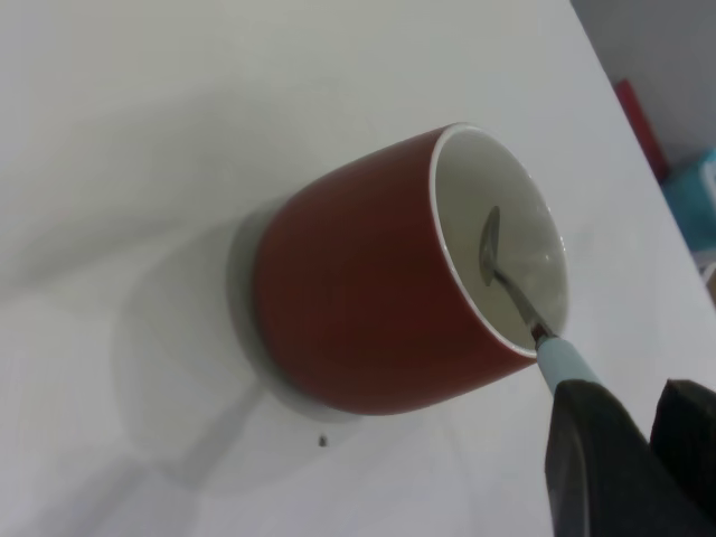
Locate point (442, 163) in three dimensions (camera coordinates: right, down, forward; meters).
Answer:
(0.028, -0.041, 0.247)

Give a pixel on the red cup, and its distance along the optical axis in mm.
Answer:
(368,292), 214 mm

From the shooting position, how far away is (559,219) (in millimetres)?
482

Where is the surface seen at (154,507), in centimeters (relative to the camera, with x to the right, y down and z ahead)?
(-6.3, 6.9, 20.6)

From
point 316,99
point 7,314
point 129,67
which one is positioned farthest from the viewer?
point 316,99

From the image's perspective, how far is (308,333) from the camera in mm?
230

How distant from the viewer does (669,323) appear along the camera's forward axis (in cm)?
57.7

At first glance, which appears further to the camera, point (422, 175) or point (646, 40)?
point (646, 40)

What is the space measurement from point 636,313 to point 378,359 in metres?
0.368

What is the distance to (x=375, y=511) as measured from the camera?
0.270 m

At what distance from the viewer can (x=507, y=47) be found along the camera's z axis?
50.7 cm

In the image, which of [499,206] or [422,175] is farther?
[499,206]

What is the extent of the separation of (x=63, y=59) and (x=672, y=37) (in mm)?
1289

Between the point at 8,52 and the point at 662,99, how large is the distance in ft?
4.381

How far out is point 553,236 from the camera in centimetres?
26.1

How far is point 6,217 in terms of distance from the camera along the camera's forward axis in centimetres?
20.2

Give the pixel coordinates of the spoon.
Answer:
(509,284)

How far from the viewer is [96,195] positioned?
0.225 m

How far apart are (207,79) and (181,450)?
0.148 m
